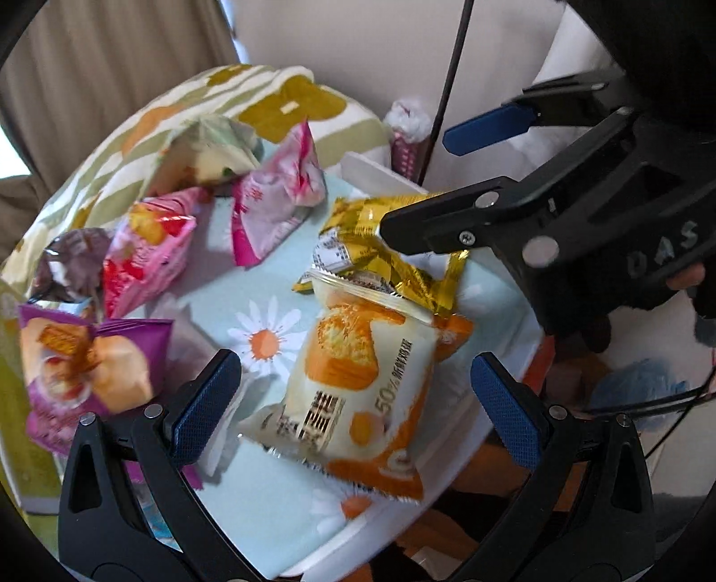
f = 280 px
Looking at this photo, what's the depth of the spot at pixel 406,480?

101 mm

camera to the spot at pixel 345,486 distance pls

132 mm

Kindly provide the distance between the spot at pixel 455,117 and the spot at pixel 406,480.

798 mm

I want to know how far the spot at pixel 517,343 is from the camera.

162 mm

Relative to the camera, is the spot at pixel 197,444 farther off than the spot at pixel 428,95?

no

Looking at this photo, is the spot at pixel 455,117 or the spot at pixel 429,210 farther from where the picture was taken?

the spot at pixel 455,117

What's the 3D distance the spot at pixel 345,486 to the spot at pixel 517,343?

147 mm

